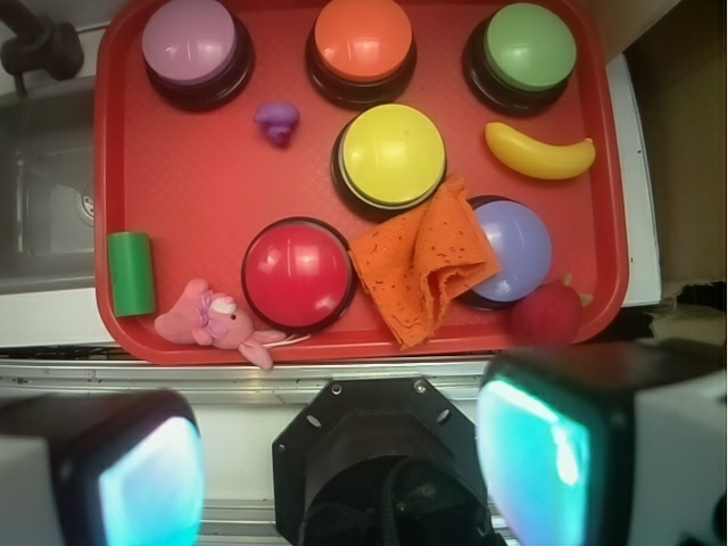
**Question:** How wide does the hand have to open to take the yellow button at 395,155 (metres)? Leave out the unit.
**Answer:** 0.081

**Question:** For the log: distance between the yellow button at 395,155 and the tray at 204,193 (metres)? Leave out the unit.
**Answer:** 0.151

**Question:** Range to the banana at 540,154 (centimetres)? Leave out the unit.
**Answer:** 27.6

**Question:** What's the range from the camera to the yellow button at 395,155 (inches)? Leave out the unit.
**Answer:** 10.3

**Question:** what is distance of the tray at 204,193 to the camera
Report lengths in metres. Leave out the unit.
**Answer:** 0.293

